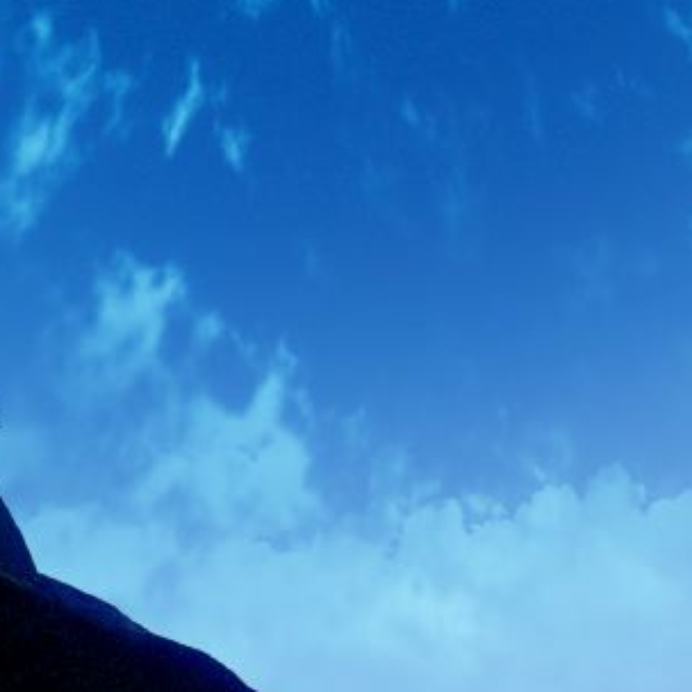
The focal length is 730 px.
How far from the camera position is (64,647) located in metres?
9.72

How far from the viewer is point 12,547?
102ft

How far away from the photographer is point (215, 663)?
402 inches

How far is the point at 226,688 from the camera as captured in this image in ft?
31.4

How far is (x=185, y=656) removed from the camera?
10.3 m

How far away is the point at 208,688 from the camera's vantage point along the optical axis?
9.47 meters
